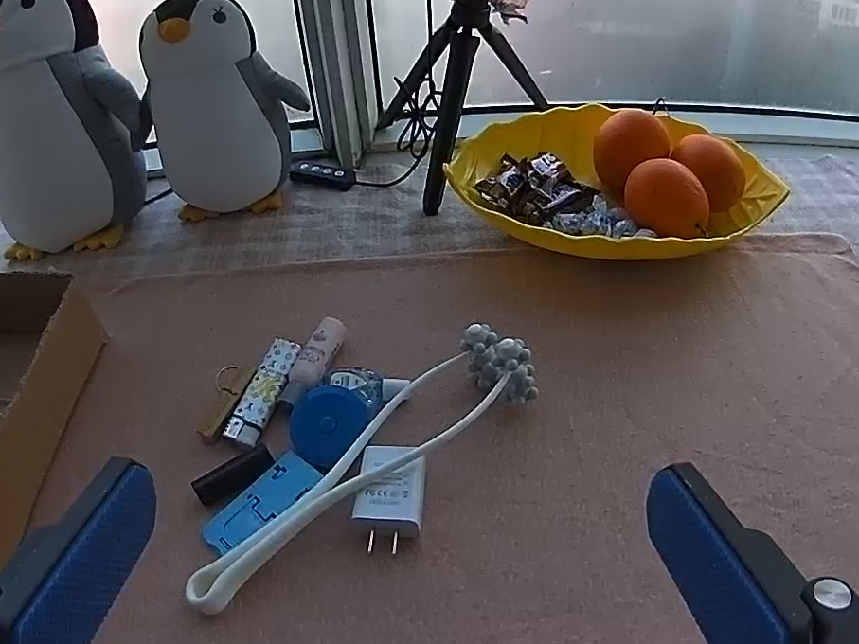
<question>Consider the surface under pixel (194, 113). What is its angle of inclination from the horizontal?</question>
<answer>81 deg</answer>
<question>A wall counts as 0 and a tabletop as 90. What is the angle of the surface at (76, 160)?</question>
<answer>11 deg</answer>
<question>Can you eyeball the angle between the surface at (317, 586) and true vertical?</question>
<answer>90 deg</answer>
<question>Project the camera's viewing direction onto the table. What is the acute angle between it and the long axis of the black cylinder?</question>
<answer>52 deg</answer>
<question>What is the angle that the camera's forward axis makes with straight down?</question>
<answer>44 deg</answer>
